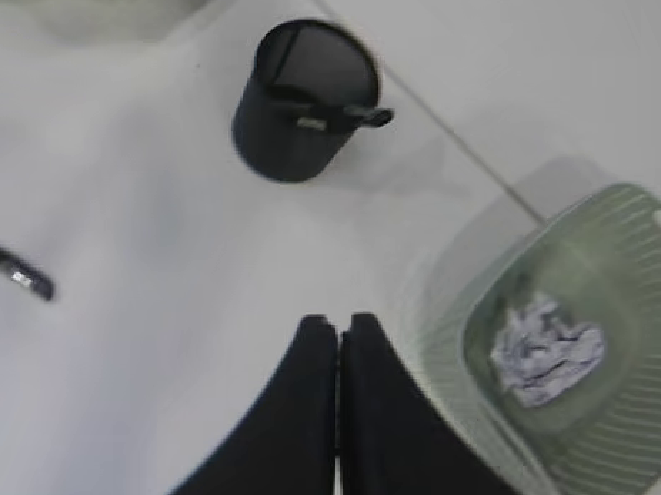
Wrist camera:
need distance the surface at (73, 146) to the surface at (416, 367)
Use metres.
0.288 metres
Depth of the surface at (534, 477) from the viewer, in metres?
0.424 metres
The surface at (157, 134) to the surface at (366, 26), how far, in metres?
0.201 metres
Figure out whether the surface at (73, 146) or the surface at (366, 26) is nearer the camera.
the surface at (73, 146)
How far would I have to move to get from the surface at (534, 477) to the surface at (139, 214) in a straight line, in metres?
0.303 metres
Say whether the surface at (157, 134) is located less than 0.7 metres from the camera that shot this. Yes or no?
yes
